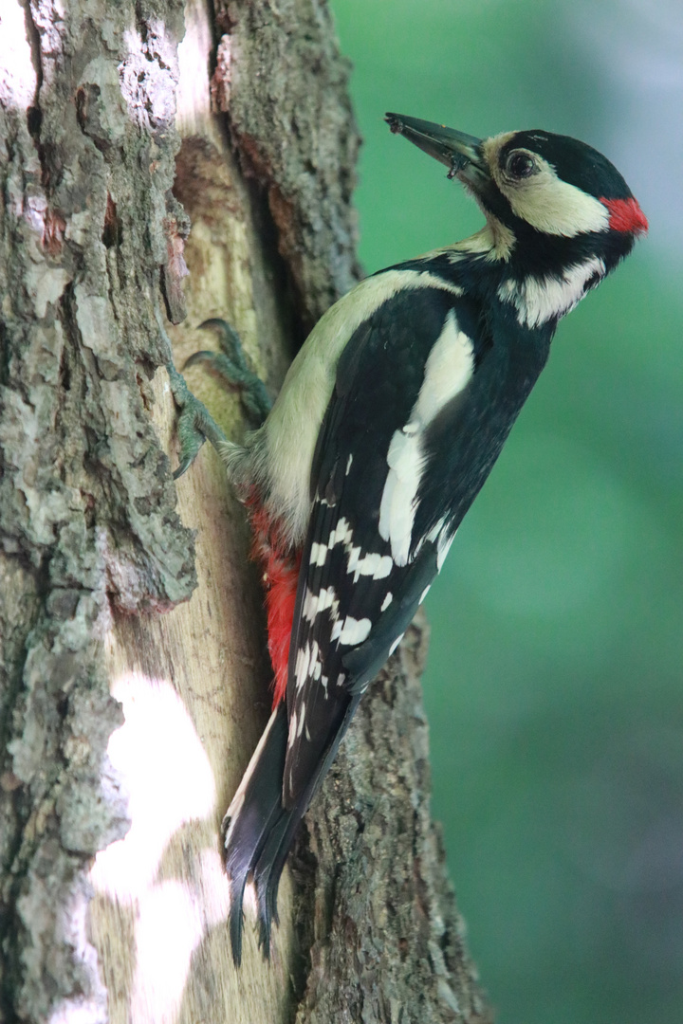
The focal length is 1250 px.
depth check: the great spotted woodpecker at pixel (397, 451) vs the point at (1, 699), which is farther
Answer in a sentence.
The great spotted woodpecker at pixel (397, 451), it's more distant.
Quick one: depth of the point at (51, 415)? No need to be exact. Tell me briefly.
25 centimeters.
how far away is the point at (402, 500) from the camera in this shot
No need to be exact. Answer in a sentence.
It's roughly 30 centimeters from the lens.
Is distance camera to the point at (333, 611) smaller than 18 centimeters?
no
